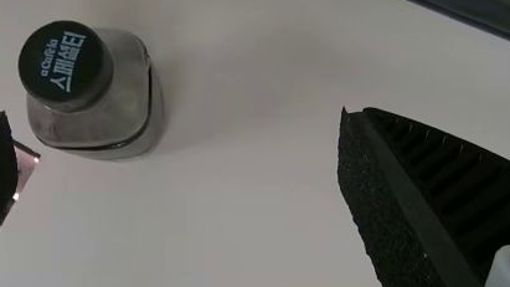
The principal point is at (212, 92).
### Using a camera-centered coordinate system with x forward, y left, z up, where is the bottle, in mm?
(214, 53, 5)

